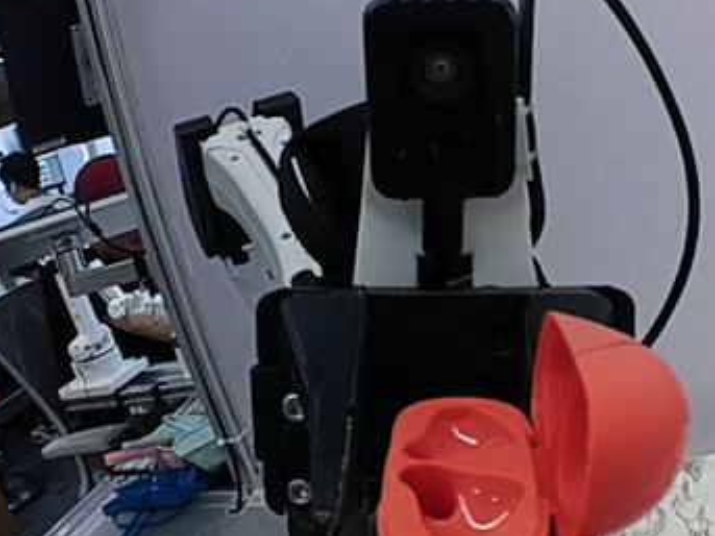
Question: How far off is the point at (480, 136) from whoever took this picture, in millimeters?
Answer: 168

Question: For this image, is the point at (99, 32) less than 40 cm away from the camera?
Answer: Nope.

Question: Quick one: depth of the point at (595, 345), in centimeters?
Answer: 8.5

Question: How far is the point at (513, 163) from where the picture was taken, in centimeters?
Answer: 16.8

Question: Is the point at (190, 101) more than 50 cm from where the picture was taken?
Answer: Yep.

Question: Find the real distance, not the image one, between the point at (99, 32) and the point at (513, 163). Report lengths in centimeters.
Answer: 72.6

